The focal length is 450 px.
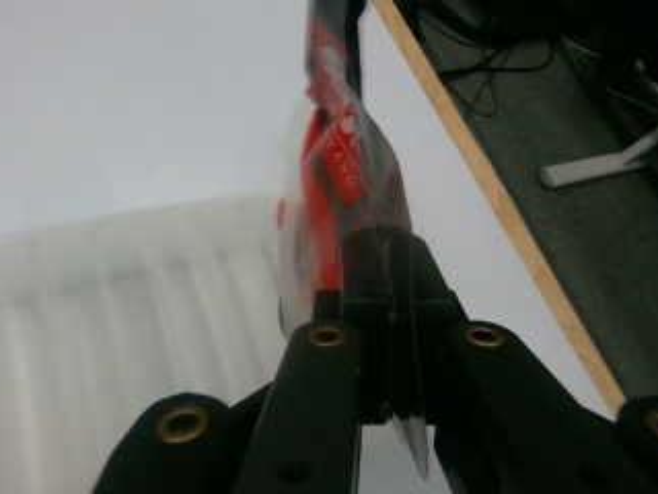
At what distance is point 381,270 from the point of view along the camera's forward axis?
9.1 centimetres

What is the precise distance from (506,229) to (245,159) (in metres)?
0.232

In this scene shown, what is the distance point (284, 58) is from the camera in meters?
0.390

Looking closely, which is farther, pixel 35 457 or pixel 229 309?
pixel 229 309

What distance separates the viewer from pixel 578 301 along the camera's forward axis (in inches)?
48.87

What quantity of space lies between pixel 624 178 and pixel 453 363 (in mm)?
1776

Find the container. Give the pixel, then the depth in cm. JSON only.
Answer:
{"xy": [85, 309], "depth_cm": 26.0}

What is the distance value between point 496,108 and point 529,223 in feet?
1.393

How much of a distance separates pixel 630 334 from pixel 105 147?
1.417 meters

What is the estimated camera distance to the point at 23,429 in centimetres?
23.0

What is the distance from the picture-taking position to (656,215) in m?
1.489

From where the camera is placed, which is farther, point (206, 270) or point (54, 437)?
point (206, 270)

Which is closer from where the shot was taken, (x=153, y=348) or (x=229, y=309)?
(x=153, y=348)

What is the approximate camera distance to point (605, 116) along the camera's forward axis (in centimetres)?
163.0

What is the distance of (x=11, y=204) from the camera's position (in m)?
0.274

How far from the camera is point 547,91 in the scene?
5.211ft

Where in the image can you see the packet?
[340,171]

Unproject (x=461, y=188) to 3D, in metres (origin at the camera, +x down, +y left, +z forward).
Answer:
(-0.051, -0.116, 0.390)

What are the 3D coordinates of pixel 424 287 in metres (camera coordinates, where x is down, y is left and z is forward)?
(0.008, -0.019, 0.088)
